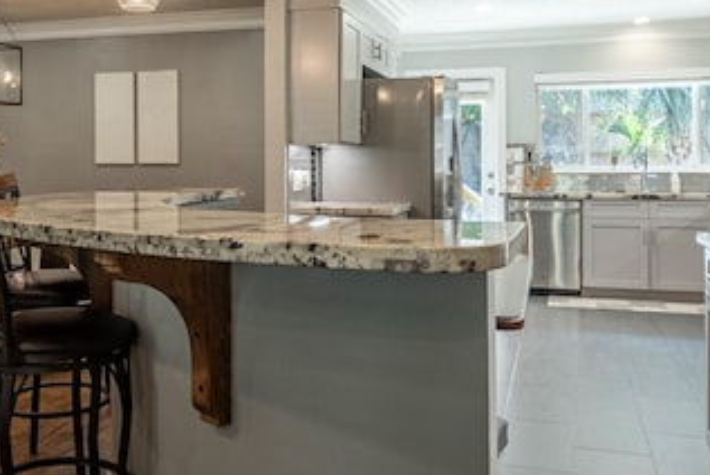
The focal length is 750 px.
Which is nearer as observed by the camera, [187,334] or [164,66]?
[187,334]

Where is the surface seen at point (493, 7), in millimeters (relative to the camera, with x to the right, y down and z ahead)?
(1131, -1899, 6159)

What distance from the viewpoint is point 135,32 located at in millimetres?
6519

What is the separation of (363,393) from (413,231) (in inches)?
15.0

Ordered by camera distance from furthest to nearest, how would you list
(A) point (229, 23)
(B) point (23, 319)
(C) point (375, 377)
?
(A) point (229, 23) > (B) point (23, 319) > (C) point (375, 377)

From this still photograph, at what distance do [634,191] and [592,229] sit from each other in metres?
0.84

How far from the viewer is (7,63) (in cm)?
499

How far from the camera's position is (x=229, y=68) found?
639 centimetres

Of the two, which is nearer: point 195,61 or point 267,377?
point 267,377

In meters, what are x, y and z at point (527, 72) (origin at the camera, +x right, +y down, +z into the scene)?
(1.65, -1.61, 7.34)

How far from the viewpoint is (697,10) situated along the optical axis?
21.0ft

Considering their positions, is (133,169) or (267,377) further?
(133,169)

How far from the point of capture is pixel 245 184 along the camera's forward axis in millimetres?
6487

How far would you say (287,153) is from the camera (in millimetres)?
4693

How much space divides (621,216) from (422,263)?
19.3 ft

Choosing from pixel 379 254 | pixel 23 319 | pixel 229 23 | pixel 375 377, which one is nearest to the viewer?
pixel 379 254

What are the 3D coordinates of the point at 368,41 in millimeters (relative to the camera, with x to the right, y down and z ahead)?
(88, -1386, 5206)

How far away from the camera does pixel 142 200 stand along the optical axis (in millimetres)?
2586

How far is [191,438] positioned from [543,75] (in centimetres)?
618

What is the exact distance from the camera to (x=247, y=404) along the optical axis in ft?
5.79

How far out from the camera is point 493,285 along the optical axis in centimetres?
159

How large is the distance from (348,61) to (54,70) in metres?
3.54

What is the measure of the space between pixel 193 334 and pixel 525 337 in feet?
12.8
